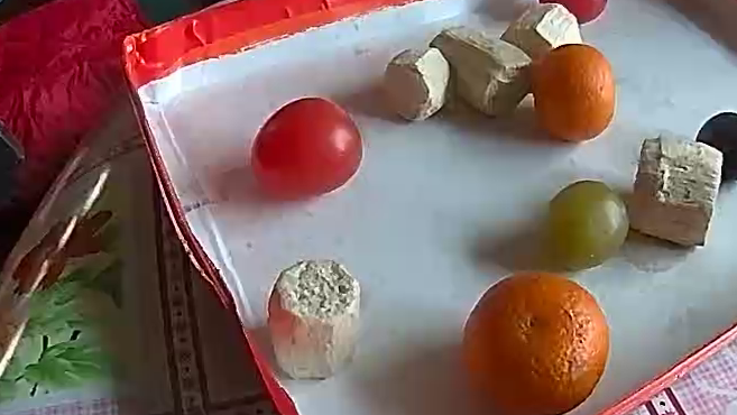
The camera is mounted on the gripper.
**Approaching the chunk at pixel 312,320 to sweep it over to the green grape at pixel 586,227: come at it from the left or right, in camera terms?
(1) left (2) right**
1

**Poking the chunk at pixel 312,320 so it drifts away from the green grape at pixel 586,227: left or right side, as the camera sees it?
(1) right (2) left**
1

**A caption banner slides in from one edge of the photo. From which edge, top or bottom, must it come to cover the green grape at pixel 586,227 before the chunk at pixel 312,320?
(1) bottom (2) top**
2

